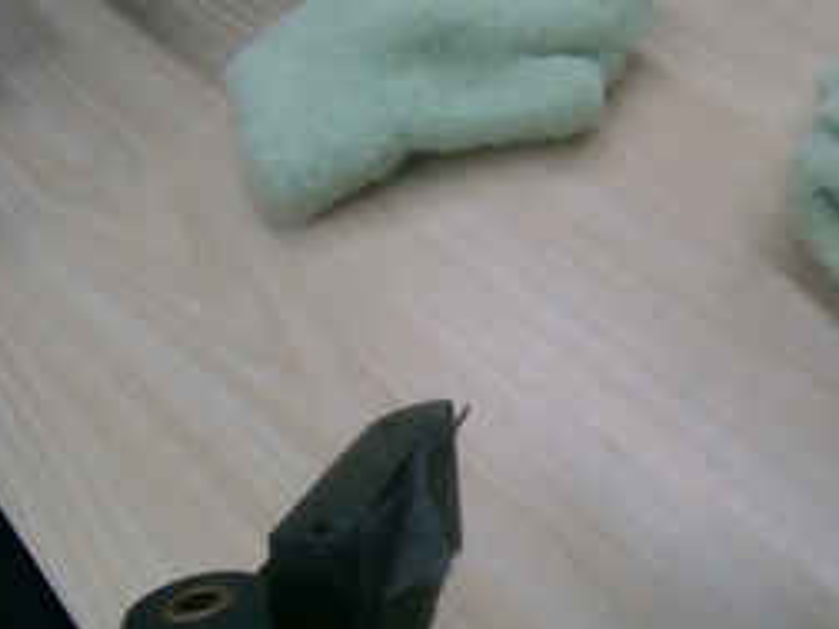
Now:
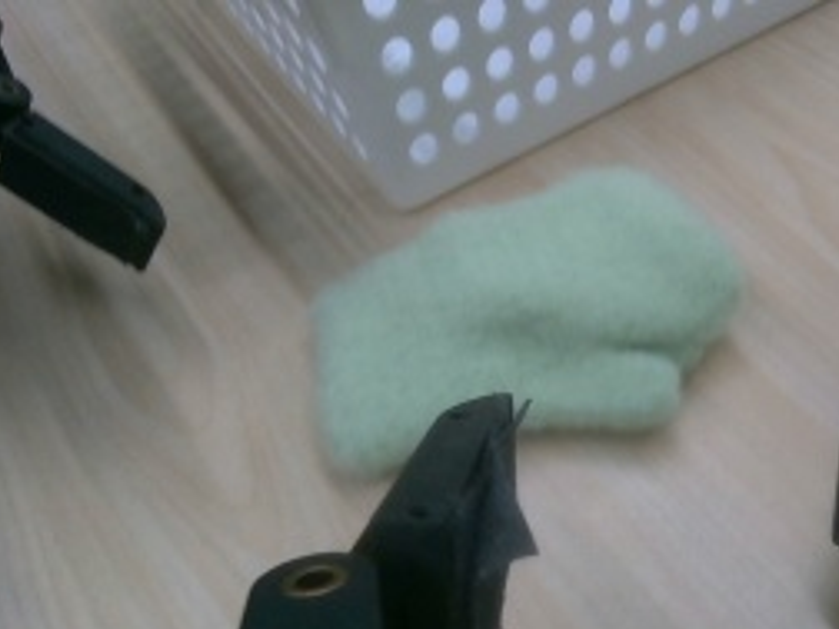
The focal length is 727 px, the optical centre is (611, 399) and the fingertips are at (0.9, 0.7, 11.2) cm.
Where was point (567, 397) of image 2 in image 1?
[493, 108]
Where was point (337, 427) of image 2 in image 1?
[267, 160]
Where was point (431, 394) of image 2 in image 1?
[357, 116]
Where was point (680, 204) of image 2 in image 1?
out of view
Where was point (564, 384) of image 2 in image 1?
[488, 96]
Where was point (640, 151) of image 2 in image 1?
out of view
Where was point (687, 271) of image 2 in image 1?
out of view
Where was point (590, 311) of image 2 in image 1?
[504, 16]
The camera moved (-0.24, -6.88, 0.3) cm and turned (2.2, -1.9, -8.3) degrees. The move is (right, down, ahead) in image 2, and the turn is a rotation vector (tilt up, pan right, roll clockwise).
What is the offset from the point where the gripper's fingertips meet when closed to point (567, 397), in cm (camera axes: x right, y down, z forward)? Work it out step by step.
Same point in image 1: (493, 108)
Lens distortion: small
With the camera's turn undone = (493, 108) rotated by (-2.2, 1.9, 8.3) degrees = (559, 129)
Disparity in y = 129 - 397 = -268 px
Pixels from centre = 129 - 399 = -270 px
Depth = (focal length * move down - pixels from centre * move ahead) / disparity = (727 * (-6.88) - (-270) * 0.3) / (-268) = (-5001.76 - (-81)) / (-268) = -4920.76 / (-268) = 18.4 cm
Right of the camera = (x - centre x) * depth / focal length = (567 - 611) * 18.4 / 727 = -1.1 cm
Down from the camera = (y - centre y) * depth / focal length = (397 - 399) * 18.4 / 727 = -0.1 cm
Offset = (right, down, depth) - fingertips = (-1.1, -0.1, 18.4) - (0.9, 0.7, 11.2) = (-2.0, -0.8, 7.2) cm
Between the fingers? no
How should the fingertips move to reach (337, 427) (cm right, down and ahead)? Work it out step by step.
Same point in image 1: (267, 160)
Lens distortion: small
With the camera's turn undone = (267, 160) rotated by (-2.2, 1.9, 8.3) degrees = (335, 150)
Disparity in y = 150 - 427 = -277 px
Pixels from centre = 150 - 399 = -249 px
Depth = (focal length * move down - pixels from centre * move ahead) / disparity = (727 * (-6.88) - (-249) * 0.3) / (-277) = (-5001.76 - (-74.7)) / (-277) = -4927.06 / (-277) = 17.8 cm
Right of the camera = (x - centre x) * depth / focal length = (337 - 611) * 17.8 / 727 = -6.7 cm
Down from the camera = (y - centre y) * depth / focal length = (427 - 399) * 17.8 / 727 = 0.7 cm
Offset = (right, down, depth) - fingertips = (-6.7, 0.7, 17.8) - (0.9, 0.7, 11.2) = (-7.6, 0.0, 6.6) cm
Between the fingers? no
